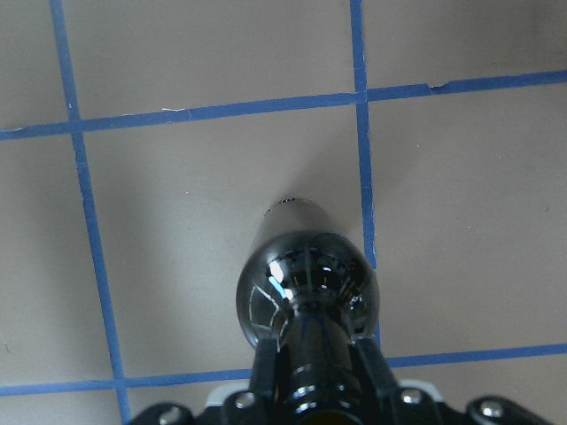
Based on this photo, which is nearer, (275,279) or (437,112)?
(275,279)

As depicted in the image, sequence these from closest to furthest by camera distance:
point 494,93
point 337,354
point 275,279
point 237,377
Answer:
point 337,354
point 275,279
point 494,93
point 237,377

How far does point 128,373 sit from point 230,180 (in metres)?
0.209

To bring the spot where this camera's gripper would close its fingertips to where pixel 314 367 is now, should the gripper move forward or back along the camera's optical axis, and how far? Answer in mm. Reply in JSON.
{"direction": "back", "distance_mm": 32}

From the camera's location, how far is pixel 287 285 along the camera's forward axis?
0.190m

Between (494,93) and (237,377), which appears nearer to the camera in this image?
(494,93)

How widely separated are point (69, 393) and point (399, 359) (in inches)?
12.34

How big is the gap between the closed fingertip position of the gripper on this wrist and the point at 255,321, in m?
0.046

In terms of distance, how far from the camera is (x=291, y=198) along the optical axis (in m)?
0.351

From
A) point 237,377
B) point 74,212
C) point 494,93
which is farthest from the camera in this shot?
point 237,377

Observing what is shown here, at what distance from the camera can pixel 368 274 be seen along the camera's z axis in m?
0.207

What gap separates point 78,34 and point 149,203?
14.9 centimetres

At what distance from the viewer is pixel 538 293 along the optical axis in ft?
1.187

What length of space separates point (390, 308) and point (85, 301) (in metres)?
0.276

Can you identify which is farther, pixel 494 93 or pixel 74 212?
pixel 74 212

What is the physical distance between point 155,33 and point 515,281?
37.2 cm

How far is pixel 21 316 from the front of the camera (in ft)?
1.237

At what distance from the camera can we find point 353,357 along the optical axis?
0.140 metres

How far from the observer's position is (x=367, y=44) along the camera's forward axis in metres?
0.329

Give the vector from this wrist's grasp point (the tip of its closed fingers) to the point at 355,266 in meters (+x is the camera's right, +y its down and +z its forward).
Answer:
(0.022, -0.032, 0.043)

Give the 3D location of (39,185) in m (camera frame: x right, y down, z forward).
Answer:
(-0.217, -0.021, 0.355)

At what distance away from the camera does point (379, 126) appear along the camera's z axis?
0.340 m

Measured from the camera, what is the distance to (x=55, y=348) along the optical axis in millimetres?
382

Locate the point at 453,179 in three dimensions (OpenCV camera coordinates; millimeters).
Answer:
(139, -26, 346)

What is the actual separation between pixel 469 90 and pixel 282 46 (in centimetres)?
15.6

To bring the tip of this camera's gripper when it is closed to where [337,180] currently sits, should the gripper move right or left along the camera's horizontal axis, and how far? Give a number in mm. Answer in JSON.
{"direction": "right", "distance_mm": 31}

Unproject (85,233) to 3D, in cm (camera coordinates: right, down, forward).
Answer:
(-18.0, 2.1, 36.2)
